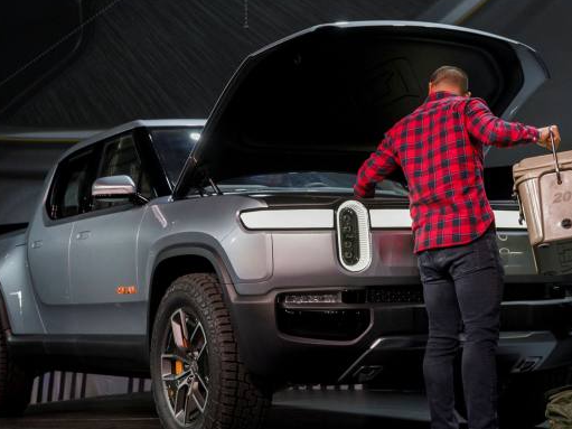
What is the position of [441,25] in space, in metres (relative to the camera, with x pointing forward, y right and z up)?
(4.16, 0.66, 0.81)

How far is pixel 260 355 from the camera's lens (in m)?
3.83

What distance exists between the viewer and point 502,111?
4.75 metres

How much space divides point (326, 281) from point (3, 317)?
123 inches

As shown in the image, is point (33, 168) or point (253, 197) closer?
point (253, 197)

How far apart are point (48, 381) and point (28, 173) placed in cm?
422

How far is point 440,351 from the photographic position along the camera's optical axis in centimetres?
381

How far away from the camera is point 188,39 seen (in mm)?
8111

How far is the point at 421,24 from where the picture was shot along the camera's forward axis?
4071 millimetres

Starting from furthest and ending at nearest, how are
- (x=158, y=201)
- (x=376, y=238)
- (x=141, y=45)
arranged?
(x=141, y=45) → (x=158, y=201) → (x=376, y=238)

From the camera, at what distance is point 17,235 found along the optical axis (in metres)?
6.23

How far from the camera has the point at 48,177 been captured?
19.9ft

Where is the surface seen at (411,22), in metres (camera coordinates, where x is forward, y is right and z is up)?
(4.08, 0.52, 0.80)

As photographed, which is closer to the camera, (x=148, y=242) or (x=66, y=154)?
(x=148, y=242)

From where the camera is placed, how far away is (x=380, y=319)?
151 inches

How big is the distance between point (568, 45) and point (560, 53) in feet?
0.22

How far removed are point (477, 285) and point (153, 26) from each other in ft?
17.6

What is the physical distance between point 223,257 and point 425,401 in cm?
321

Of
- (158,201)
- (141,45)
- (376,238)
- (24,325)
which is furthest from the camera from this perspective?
(141,45)

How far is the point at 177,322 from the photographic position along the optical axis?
429cm

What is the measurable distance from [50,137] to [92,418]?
127 inches

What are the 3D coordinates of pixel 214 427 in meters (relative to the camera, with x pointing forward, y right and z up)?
(3.96, -0.29, -0.87)

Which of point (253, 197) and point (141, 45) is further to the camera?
point (141, 45)
